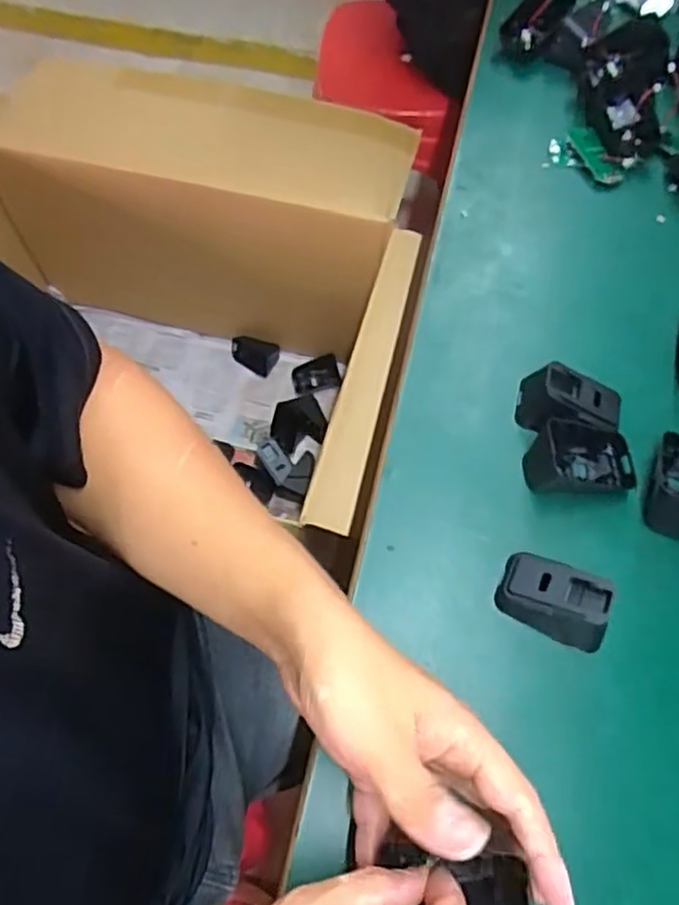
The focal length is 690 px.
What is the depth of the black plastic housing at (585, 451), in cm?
46.5
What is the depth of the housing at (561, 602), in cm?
42.7
